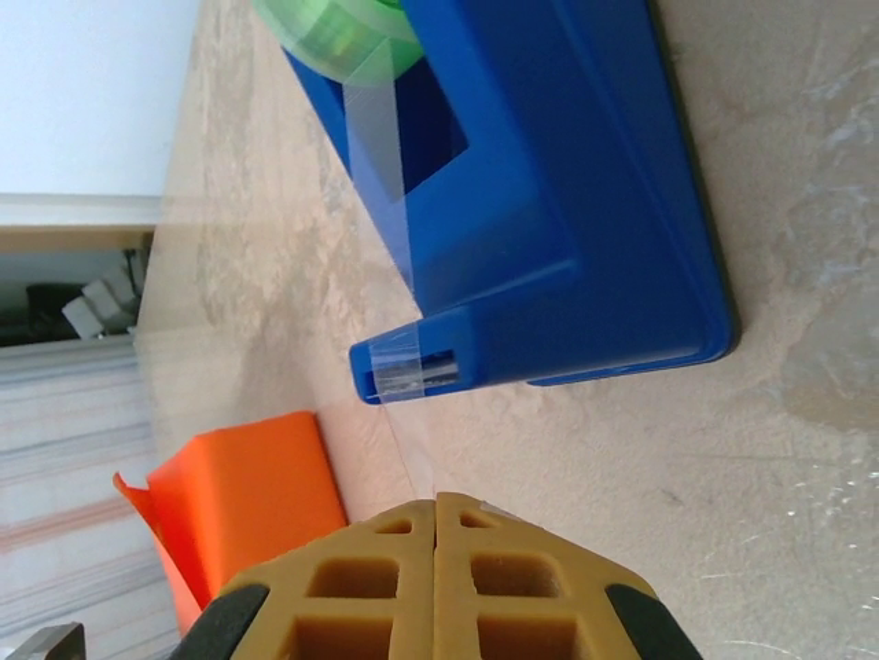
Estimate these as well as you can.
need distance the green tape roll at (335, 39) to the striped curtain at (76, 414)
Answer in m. approx. 0.910 metres
